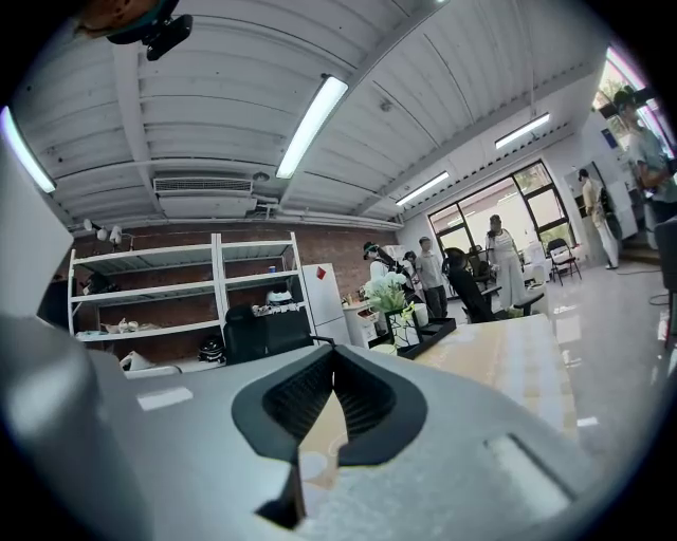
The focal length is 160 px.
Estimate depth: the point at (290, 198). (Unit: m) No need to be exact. Roughly 2.73 m from the viewpoint.
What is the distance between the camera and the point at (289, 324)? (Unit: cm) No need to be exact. That's 159 cm.
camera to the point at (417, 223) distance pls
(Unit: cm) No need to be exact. Roughly 428 cm.
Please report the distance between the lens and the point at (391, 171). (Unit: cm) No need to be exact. Its depth is about 260 cm.
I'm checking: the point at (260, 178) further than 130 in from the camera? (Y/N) N
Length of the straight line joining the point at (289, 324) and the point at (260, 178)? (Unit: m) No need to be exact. roughly 1.68 m
